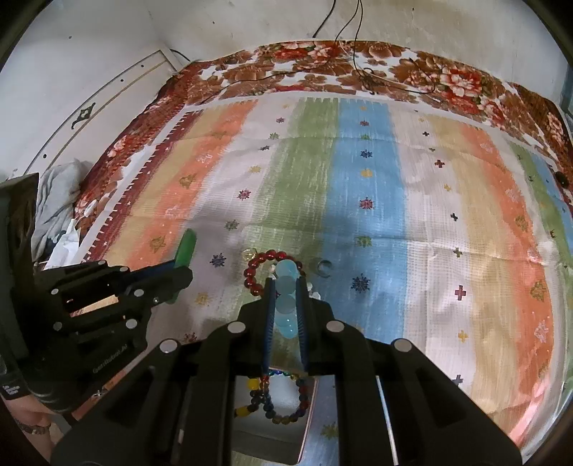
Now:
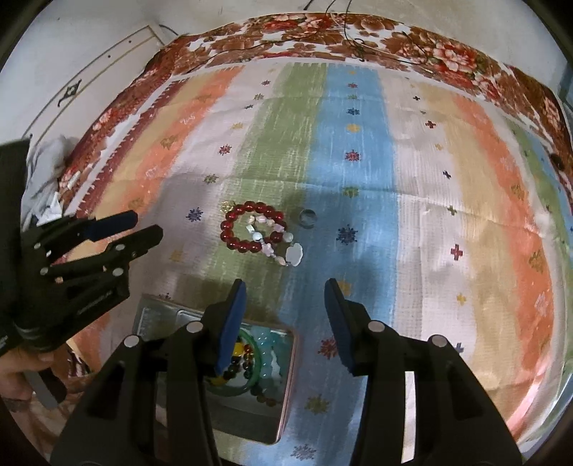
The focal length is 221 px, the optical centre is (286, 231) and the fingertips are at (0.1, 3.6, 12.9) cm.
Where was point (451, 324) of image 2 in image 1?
[451, 360]
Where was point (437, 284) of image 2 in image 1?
[441, 325]
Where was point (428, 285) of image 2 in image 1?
[432, 326]
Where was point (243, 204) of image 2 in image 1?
[265, 253]
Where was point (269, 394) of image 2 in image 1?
[289, 422]
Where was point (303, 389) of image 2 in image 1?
[319, 419]
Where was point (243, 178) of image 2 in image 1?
[263, 226]
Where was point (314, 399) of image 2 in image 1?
[328, 426]
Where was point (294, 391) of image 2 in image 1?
[312, 420]
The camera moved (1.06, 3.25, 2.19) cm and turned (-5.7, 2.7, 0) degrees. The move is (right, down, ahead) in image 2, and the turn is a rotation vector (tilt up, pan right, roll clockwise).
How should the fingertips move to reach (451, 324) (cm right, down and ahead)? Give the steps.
Match in image 1: (451, 360)
Lens distortion: too large to triangulate
Depth: about 16.7 cm
Right of the camera: about 17.2 cm
Down from the camera: about 9.7 cm
From the fingertips = (right, down, depth) - fingertips = (17.2, 9.7, 16.7) - (0.1, 3.6, 12.9) = (17.1, 6.1, 3.8) cm
Between the fingers? no
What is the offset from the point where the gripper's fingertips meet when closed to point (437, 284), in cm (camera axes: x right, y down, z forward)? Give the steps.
Match in image 1: (441, 325)
Lens distortion: too large to triangulate
Depth: about 19.1 cm
Right of the camera: about 16.2 cm
Down from the camera: about 5.7 cm
From the fingertips = (right, down, depth) - fingertips = (16.2, 5.7, 19.1) - (0.1, 3.6, 12.9) = (16.1, 2.1, 6.2) cm
Between the fingers? no
